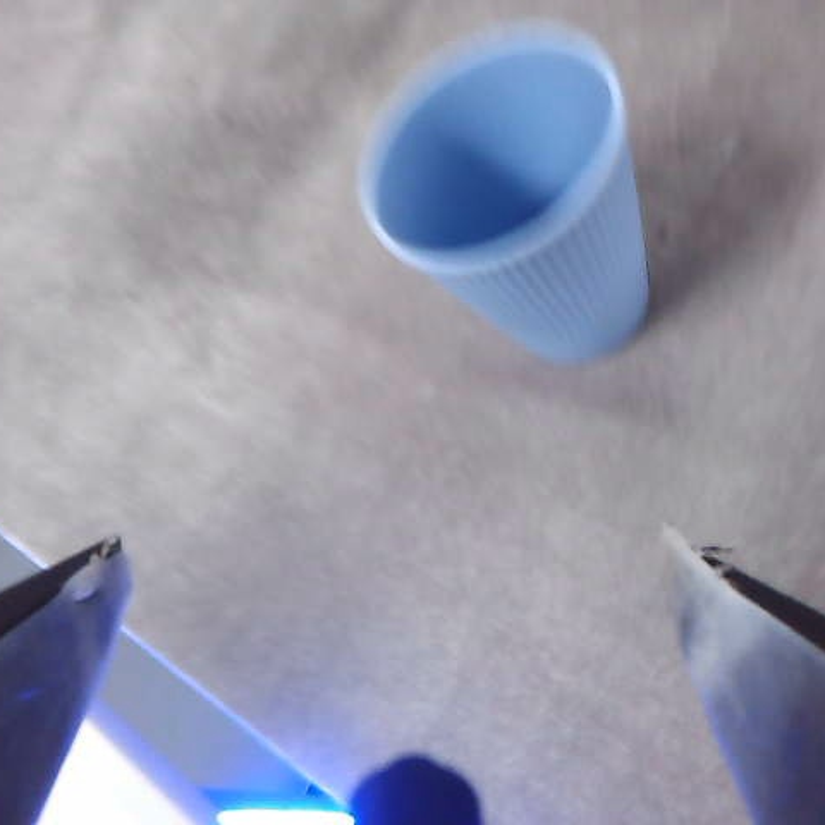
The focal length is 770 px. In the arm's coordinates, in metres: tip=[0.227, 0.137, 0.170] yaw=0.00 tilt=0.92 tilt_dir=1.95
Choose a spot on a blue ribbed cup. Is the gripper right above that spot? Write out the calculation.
Blue ribbed cup: at (501, 188)
Going straight down, the gripper lands at: (603, 678)
Error right in the image ≈ -0.008 m
Error up in the image ≈ 0.169 m
Image right, in the arm's axes = (cos(yaw), sin(yaw)) = (cos(0.00), sin(0.00)) = (1.000, 0.000)
Image up, in the arm's axes = (-sin(yaw), cos(yaw)) = (0.000, 1.000)
Move = error right * image right + error up * image up = -0.008 * (1.000, 0.000) + 0.169 * (0.000, 1.000) = (-0.008, 0.169) m
Target = tip + move = (0.227, 0.137) + (-0.008, 0.169) = (0.219, 0.306) m
Length of the move = sqrt((-0.008)^2 + 0.169^2) = 0.169 m
Lined up (within 0.02 m)? 0.169 >= 0.02, so no
